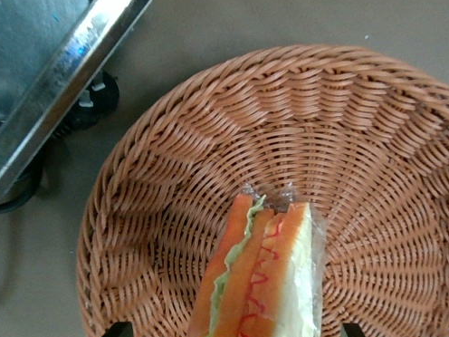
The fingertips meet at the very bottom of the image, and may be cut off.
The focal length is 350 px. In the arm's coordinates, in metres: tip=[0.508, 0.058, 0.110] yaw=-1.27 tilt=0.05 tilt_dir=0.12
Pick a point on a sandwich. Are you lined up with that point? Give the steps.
Sandwich: pixel (259, 291)
Spot straight below the gripper: (239, 330)
Offset right in the picture ≈ 0.009 m
Offset up in the picture ≈ 0.017 m
Picture right, in the arm's axes = (cos(yaw), sin(yaw)) = (cos(-1.27), sin(-1.27)) = (0.296, -0.955)
Picture up, in the arm's axes = (-sin(yaw), cos(yaw)) = (0.955, 0.296)
Move = offset right × picture right + offset up × picture up = 0.009 × (0.296, -0.955) + 0.017 × (0.955, 0.296) = (0.019, -0.004) m
Target = tip + move = (0.508, 0.058) + (0.019, -0.004) = (0.527, 0.054) m
Length of the move = √(0.019² + (-0.004)²) = 0.019 m
Lined up (within 0.02 m)? 0.019 < 0.02, so yes
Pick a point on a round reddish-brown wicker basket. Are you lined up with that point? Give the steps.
Round reddish-brown wicker basket: pixel (425, 177)
Spot straight below the gripper: (239, 330)
Offset right in the picture ≈ 0.129 m
Offset up in the picture ≈ 0.069 m
Picture right, in the arm's axes = (cos(yaw), sin(yaw)) = (cos(-1.27), sin(-1.27)) = (0.296, -0.955)
Picture up, in the arm's axes = (-sin(yaw), cos(yaw)) = (0.955, 0.296)
Move = offset right × picture right + offset up × picture up = 0.129 × (0.296, -0.955) + 0.069 × (0.955, 0.296) = (0.104, -0.103) m
Target = tip + move = (0.508, 0.058) + (0.104, -0.103) = (0.612, -0.045) m
Length of the move = √(0.104² + (-0.103)²) = 0.146 m
Lined up (within 0.02 m)? 0.146 ≥ 0.02, so no
